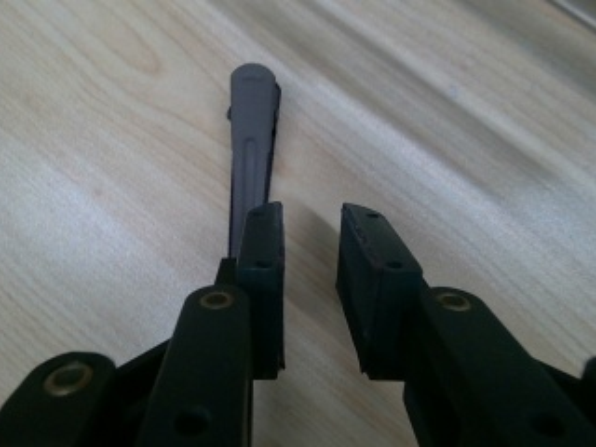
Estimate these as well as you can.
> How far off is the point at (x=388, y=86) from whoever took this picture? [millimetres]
119 mm or so.
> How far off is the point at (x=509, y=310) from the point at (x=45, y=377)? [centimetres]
It comes to 11.3 cm.
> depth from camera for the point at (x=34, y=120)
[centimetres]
Its depth is about 12.0 cm.
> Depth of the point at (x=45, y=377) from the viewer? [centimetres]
I'd estimate 5.5 cm.
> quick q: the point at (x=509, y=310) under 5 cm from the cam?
no
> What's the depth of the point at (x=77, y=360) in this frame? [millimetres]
The depth is 59 mm.
